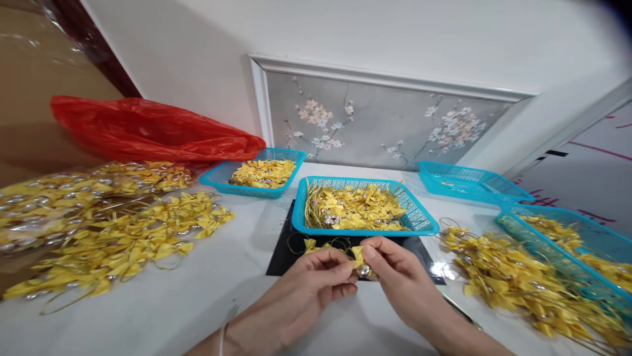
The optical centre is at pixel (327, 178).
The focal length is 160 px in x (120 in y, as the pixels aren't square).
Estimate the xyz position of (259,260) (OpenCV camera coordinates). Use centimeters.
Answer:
(-11.4, 18.3, 26.4)

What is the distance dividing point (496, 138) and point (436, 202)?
0.392m

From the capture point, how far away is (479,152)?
23.06 inches

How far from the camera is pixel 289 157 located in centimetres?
57.1

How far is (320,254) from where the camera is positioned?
0.704 feet

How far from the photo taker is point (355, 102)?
0.463m

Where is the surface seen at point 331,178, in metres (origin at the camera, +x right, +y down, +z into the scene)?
(0.010, -0.001, 0.423)

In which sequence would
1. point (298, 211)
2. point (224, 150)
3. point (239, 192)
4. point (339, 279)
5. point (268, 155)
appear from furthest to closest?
point (268, 155) → point (224, 150) → point (239, 192) → point (298, 211) → point (339, 279)

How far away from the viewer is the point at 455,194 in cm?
51.5

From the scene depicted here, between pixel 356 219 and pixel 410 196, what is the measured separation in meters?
0.162

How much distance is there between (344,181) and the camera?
0.428 meters

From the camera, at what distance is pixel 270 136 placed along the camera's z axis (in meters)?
0.543

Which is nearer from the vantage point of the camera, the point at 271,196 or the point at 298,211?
the point at 298,211

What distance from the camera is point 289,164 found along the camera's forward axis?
1.701 feet

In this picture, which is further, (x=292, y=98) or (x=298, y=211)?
(x=292, y=98)

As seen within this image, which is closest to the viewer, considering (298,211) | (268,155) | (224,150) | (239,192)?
(298,211)

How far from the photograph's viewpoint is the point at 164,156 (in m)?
0.320

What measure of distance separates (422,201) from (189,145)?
0.613 meters

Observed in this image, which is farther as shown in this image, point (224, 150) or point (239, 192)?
point (224, 150)

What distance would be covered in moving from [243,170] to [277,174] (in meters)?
0.109

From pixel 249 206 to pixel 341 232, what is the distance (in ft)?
0.758

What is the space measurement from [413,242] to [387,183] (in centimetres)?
19.4

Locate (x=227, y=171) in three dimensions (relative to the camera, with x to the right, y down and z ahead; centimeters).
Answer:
(-29.1, -2.8, 45.8)
